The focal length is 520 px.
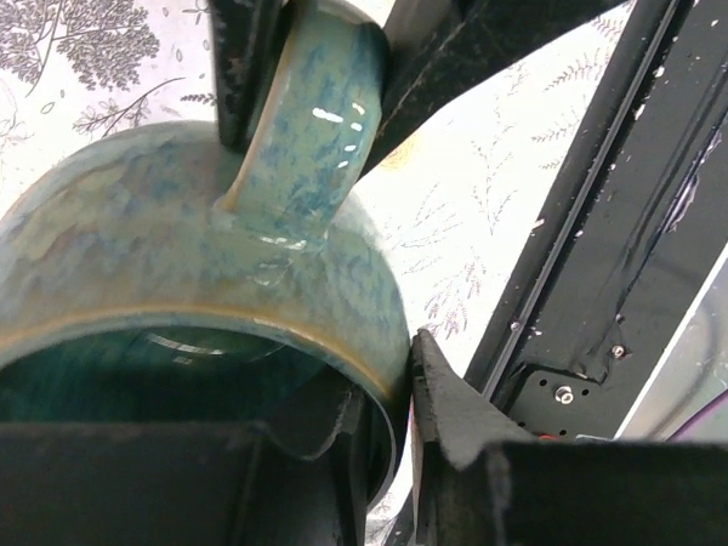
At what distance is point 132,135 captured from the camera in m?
0.113

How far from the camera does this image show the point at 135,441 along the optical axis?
3.4 cm

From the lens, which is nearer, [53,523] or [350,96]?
[53,523]

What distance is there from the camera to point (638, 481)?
0.100 feet

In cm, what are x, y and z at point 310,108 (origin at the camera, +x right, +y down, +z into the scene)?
(-0.8, -2.6, 8.4)

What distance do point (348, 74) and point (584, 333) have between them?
358 mm

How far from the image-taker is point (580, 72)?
1.039ft

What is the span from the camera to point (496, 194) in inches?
13.37

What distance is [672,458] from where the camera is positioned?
0.031 meters

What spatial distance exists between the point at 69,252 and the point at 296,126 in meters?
0.047

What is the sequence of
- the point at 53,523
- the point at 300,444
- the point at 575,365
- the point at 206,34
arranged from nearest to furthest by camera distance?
the point at 53,523, the point at 300,444, the point at 206,34, the point at 575,365

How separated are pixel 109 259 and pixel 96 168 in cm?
2.4

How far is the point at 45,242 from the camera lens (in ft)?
0.320

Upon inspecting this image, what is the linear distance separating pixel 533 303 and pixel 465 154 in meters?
0.125

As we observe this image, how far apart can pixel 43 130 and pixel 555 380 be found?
37.6 cm

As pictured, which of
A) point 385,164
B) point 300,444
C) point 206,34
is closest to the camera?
point 300,444

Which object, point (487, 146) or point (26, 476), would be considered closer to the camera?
point (26, 476)

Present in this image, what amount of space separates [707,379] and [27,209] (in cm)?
49.2

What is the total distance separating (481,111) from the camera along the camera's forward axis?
318 millimetres

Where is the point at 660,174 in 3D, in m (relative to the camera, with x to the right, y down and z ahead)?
(0.205, -0.068, 0.348)

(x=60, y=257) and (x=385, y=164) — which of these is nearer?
(x=60, y=257)

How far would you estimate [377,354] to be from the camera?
0.348 feet

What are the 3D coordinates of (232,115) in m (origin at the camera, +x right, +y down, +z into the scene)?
(-0.023, -0.028, 0.093)
